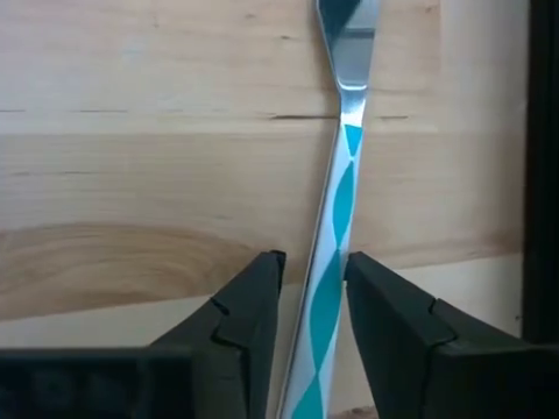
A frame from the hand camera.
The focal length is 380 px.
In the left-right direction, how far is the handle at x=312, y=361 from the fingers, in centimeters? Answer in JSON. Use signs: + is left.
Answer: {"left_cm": 0.2}
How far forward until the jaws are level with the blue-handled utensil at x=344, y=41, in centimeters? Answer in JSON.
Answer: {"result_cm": 2.0}
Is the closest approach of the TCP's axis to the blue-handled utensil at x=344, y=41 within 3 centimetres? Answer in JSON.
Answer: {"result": false}
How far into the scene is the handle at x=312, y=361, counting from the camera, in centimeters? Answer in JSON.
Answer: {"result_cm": 11.3}
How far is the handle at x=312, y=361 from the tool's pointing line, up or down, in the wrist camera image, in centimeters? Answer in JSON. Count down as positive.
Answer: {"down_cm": 2.7}
